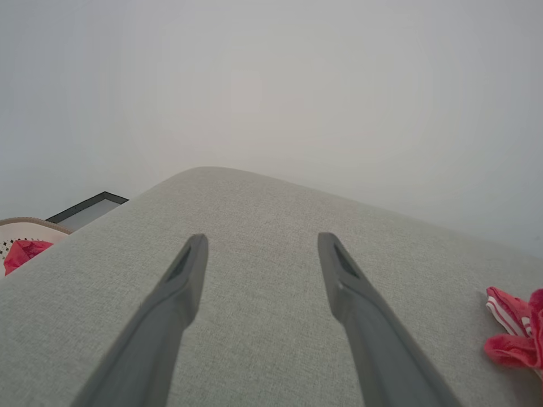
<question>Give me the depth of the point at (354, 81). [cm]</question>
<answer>53.8 cm.</answer>
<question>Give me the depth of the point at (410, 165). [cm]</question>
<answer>58.5 cm.</answer>
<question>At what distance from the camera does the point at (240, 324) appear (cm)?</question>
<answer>23.2 cm.</answer>
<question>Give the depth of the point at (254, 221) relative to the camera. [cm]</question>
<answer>34.8 cm.</answer>
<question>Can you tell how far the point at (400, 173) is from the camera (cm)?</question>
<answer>60.0 cm.</answer>
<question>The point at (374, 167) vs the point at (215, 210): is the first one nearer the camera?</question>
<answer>No.</answer>
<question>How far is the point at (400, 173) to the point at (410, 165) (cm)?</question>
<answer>2.5 cm.</answer>
